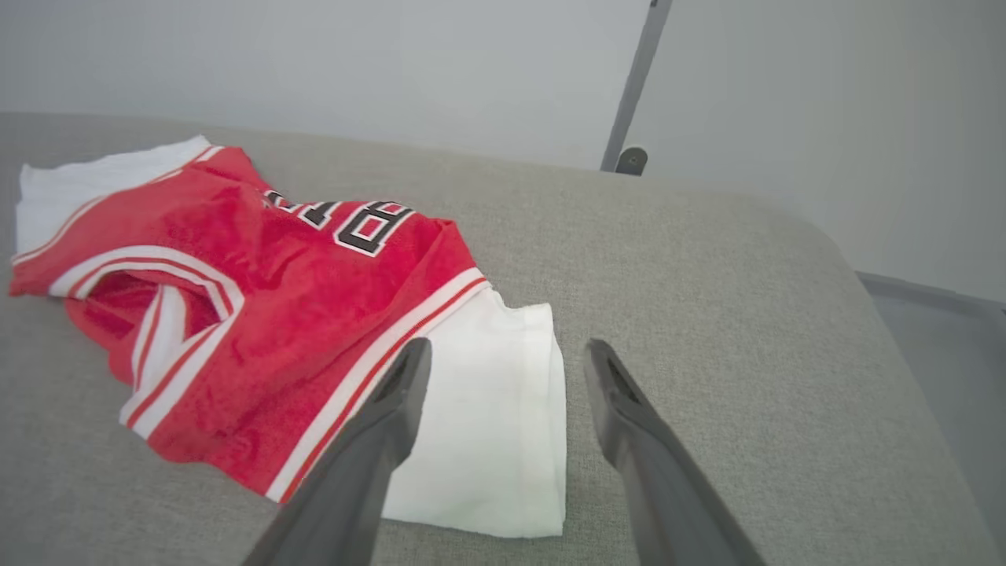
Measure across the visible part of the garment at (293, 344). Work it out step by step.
Actual span ≈ 16.2 cm
Edge pixels: (245, 485), (343, 202)
Apparent span = √((343 - 245)² + (485 - 202)²) = 299 px
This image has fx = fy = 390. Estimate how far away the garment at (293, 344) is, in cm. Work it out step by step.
Depth = focal length · actual span / apparent span = 390 · 16.2 / 299 = 21.1 cm
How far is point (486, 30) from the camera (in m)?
0.48
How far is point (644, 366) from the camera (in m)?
0.24
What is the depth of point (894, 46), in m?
0.46
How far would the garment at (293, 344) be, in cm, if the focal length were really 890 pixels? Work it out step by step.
Depth = focal length · actual span / apparent span = 890 · 16.2 / 299 = 48.2 cm
